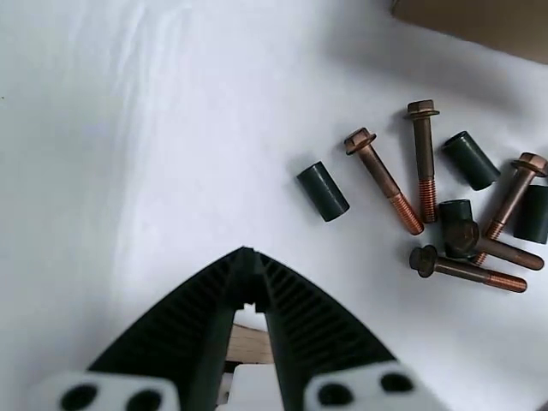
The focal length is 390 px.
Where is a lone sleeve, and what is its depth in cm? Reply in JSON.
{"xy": [323, 191], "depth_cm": 22.4}
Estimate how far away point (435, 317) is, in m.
0.24
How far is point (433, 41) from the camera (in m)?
0.24
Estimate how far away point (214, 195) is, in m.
0.24
